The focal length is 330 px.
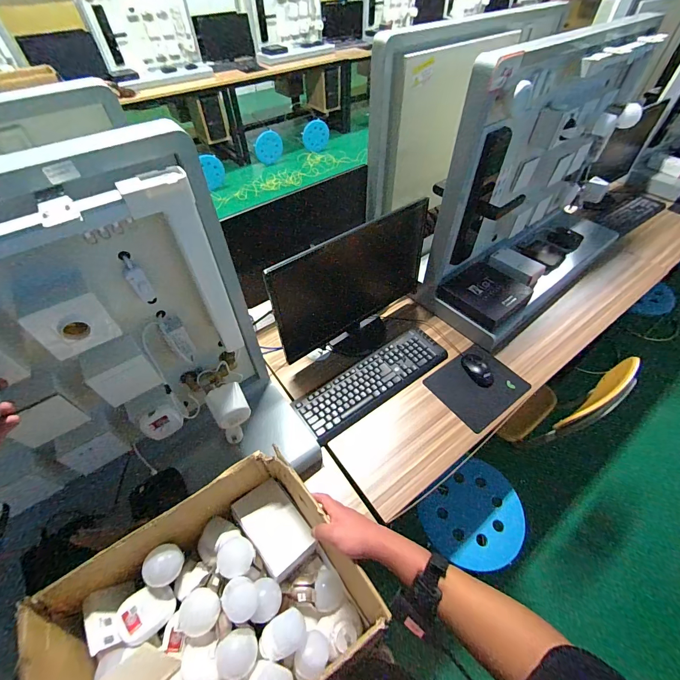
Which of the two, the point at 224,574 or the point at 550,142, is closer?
the point at 224,574

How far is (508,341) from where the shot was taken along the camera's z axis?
3.603 feet

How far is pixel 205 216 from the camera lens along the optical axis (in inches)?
19.53

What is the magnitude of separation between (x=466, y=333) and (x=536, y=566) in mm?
1039

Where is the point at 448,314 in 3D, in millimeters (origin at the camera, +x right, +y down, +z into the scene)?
(359, -83, 1105)

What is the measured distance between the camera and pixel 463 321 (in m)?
1.072

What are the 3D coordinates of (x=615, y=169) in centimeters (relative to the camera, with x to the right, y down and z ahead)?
(144.2, -89.3, 173.9)

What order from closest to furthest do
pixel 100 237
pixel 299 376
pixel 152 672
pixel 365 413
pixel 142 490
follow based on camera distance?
pixel 100 237 < pixel 152 672 < pixel 142 490 < pixel 365 413 < pixel 299 376

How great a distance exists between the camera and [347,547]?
1.536 ft

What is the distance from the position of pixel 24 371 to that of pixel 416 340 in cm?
89.1

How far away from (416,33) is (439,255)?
544mm

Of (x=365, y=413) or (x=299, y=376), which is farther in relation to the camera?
(x=299, y=376)

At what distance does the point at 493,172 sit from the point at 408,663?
100.8 centimetres

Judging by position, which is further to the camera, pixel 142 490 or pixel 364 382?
pixel 364 382

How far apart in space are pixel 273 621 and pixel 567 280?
1357mm

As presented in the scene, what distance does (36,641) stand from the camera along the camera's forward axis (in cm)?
43.7

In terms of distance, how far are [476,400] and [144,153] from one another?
0.922 m

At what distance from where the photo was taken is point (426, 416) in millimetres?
896

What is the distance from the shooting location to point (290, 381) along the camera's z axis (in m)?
0.978

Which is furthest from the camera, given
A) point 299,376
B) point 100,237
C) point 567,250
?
point 567,250

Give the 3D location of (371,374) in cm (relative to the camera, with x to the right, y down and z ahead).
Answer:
(9.1, 9.9, 95.2)

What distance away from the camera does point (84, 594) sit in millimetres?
502

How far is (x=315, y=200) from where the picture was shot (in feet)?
3.279
